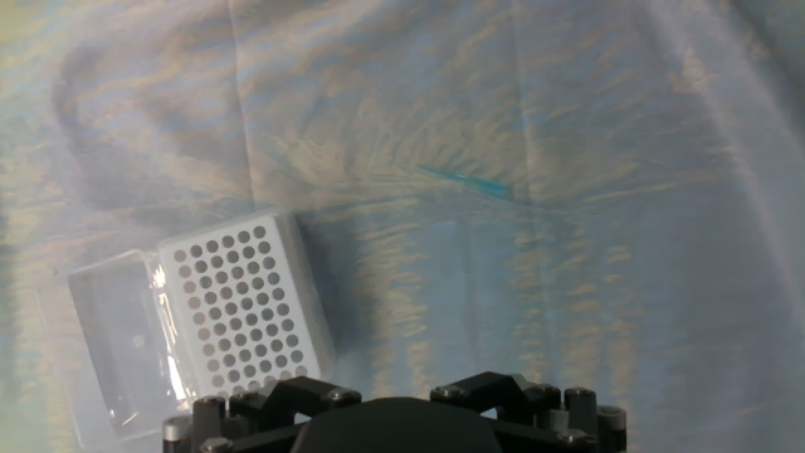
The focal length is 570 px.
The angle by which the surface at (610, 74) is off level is 0 degrees.
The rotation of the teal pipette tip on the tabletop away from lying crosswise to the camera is 18 degrees.
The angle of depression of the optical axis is 89 degrees.
